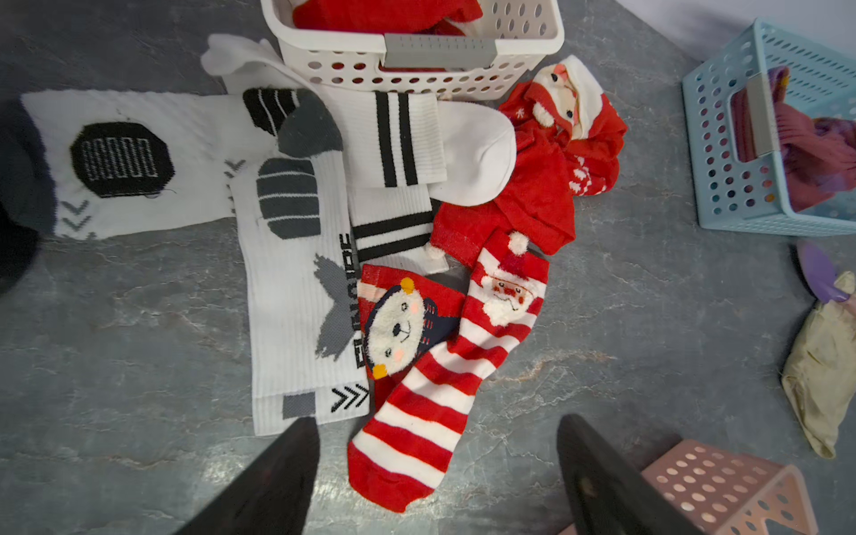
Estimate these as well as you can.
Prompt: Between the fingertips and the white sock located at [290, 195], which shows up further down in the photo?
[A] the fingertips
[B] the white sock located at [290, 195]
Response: A

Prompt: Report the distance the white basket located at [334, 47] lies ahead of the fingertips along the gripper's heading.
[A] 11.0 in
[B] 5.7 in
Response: B

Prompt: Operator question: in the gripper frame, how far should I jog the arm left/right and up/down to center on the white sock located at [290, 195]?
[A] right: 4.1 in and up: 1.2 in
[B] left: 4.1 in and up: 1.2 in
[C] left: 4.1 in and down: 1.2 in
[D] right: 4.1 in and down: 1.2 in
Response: B

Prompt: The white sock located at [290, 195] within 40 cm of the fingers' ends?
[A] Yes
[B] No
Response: A

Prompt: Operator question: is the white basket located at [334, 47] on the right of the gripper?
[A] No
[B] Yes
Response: A

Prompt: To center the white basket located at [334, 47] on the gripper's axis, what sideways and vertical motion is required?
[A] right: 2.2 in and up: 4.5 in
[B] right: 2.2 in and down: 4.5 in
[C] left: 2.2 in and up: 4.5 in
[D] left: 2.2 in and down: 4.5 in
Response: C

